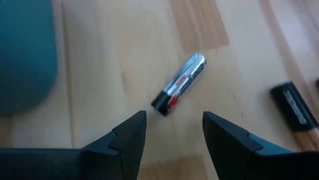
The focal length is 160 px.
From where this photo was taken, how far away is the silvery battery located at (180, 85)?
That's 11 centimetres.
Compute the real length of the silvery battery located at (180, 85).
That's around 5 centimetres.
